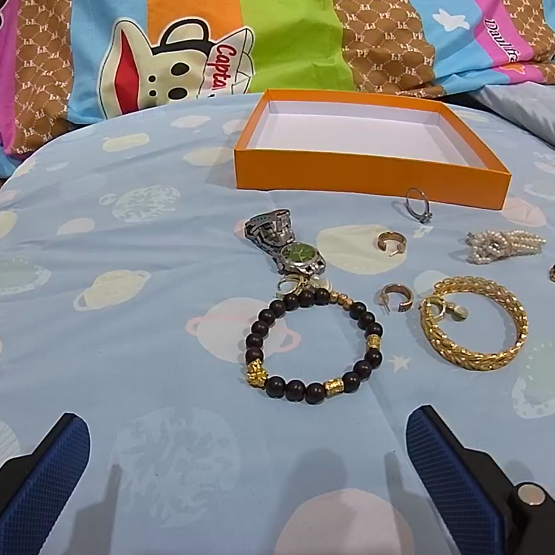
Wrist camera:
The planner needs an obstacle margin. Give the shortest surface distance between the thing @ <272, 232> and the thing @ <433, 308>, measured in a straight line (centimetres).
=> 5.7
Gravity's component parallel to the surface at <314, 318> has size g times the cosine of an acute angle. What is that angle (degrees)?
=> 90
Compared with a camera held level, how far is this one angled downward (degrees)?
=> 40
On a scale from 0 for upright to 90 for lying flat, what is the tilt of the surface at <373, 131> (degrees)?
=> 89
